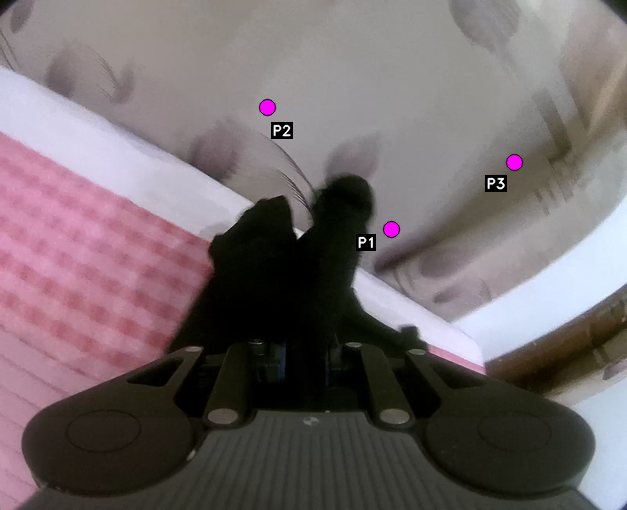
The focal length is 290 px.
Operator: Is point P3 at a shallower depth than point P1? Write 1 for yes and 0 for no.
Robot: 1
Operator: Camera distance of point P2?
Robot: 0.246 m or so.
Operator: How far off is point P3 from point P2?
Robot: Just about 0.273 m.
